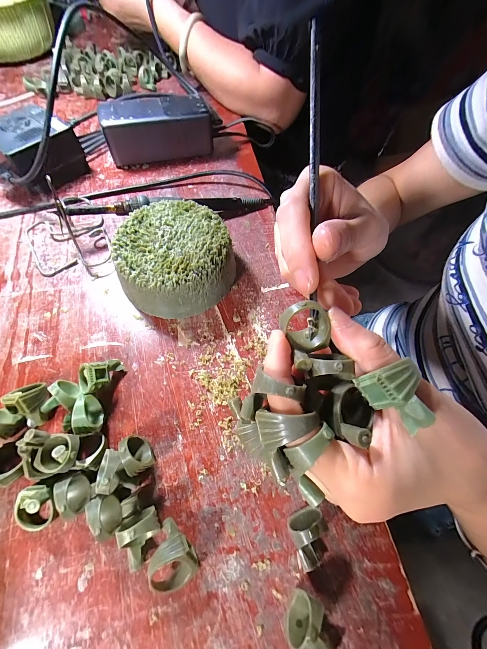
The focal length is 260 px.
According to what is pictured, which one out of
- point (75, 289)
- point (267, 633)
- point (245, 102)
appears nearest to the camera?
point (267, 633)

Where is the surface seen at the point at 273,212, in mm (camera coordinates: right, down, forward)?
(35, -133, 311)

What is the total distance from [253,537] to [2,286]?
299mm

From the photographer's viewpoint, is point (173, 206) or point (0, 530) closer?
point (0, 530)

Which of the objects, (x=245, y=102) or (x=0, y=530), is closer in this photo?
(x=0, y=530)

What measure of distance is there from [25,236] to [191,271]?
0.205 m

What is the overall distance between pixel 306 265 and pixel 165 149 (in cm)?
31.8

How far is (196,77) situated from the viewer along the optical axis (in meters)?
0.434

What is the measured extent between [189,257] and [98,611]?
0.232 metres

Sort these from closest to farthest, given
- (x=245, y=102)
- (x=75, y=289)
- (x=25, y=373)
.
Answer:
(x=25, y=373) → (x=75, y=289) → (x=245, y=102)

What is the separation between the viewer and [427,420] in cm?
10.2

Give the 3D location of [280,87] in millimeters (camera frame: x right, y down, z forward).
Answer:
(50, -323, 359)

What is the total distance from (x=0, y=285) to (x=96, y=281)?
86 millimetres

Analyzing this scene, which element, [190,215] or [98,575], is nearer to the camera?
[98,575]

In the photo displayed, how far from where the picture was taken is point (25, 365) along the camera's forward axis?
213 mm

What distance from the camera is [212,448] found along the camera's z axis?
0.626ft

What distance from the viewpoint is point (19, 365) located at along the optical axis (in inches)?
8.40

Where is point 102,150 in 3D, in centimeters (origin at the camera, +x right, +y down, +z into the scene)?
(-18.6, -23.0, 34.7)

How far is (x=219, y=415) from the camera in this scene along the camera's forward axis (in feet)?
0.663

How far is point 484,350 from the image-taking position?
0.177m

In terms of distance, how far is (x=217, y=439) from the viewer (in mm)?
194

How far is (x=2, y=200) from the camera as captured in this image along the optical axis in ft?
0.977

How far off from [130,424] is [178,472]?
50mm
